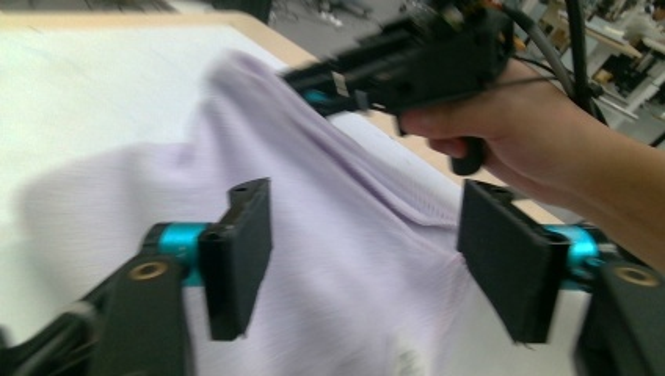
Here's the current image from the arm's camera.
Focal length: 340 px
From the camera, the surface at x=57, y=30 is more distant than the surface at x=581, y=112 by 107 mm.
The surface at x=203, y=240 has a depth from the camera of 70 mm.
The depth of the surface at x=129, y=187 is 197 mm.
The z-distance from the camera to the surface at x=253, y=155 is 229 mm.
The surface at x=294, y=218 is at a depth of 219 mm.
The surface at x=491, y=155 is at a depth of 224 mm.
